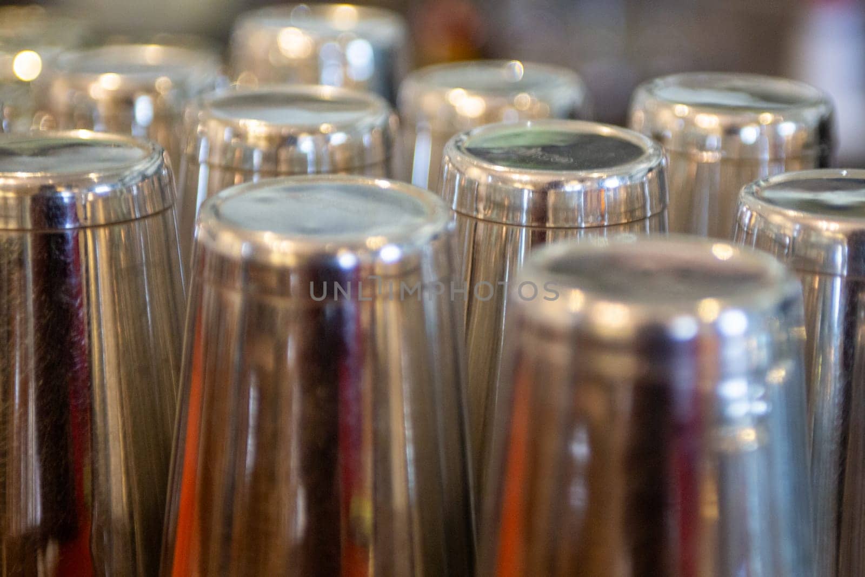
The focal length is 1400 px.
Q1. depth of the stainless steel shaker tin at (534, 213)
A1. roughly 367 mm

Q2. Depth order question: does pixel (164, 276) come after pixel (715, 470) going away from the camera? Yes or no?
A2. yes

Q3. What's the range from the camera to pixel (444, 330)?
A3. roughly 333 mm

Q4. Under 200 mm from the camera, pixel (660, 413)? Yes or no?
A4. no

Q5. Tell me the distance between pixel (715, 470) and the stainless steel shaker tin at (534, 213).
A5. roughly 105 mm

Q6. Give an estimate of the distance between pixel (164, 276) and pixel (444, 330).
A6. roughly 89 mm

